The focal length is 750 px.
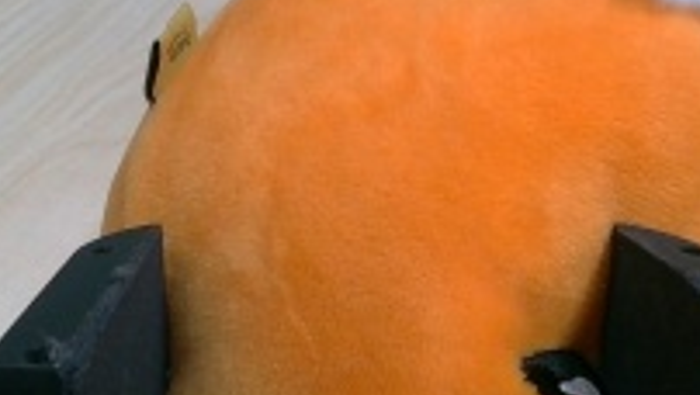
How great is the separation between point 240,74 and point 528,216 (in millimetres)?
40

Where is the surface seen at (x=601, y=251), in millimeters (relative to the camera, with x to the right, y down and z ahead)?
(30, 7, 92)

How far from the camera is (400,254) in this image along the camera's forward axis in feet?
0.284

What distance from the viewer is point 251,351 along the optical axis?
3.33 inches

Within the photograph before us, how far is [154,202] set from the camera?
0.306 feet

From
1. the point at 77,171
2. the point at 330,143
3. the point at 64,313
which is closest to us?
the point at 64,313

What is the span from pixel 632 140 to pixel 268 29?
0.159ft

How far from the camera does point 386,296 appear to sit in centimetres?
8.5

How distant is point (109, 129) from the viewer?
219 mm

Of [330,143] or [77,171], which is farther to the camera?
[77,171]

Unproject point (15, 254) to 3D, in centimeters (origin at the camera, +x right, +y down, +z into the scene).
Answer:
(-8.3, 1.4, 18.3)

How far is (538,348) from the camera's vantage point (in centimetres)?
8.8

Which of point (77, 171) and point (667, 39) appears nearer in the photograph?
point (667, 39)

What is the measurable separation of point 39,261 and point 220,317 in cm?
11.4

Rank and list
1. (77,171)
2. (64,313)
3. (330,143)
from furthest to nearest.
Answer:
1. (77,171)
2. (330,143)
3. (64,313)

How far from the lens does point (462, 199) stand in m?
0.090

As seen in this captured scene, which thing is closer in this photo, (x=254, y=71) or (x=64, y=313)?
(x=64, y=313)

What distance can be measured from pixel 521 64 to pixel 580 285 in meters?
0.029

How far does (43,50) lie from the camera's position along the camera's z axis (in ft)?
0.790

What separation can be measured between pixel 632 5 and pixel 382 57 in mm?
35

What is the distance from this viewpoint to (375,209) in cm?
8.8

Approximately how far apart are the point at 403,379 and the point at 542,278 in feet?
0.069

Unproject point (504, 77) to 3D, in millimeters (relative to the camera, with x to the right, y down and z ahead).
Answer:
(19, -15, 96)
